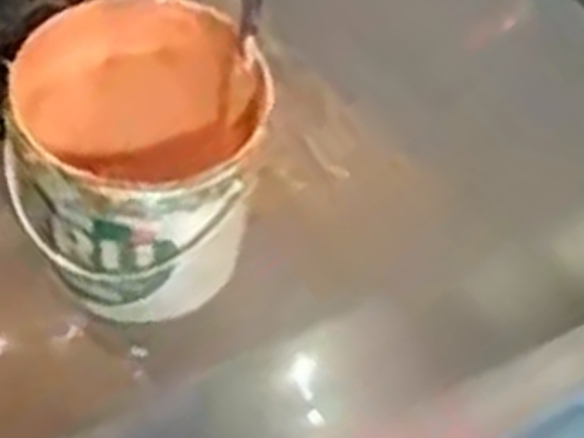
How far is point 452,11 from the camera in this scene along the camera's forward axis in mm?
893

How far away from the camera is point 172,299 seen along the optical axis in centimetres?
72.0

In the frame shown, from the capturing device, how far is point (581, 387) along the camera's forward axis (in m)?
0.68

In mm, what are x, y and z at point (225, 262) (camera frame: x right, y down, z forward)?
(-37, 24, 733)

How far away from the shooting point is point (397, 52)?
878 mm

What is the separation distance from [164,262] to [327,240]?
135 millimetres

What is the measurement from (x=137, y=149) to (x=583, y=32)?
32.5cm

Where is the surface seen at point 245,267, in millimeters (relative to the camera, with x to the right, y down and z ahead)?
(-26, 27, 736)

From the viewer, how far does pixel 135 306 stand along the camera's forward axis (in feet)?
2.33

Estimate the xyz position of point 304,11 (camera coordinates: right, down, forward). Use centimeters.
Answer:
(0.8, -13.9, 89.6)

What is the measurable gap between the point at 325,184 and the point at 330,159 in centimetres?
2.6

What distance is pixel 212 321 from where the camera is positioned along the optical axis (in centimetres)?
72.4

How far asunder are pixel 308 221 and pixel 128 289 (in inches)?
5.34

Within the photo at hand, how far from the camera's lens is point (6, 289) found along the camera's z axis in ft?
2.29

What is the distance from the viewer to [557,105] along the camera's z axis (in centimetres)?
85.0

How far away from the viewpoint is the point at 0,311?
2.277 ft
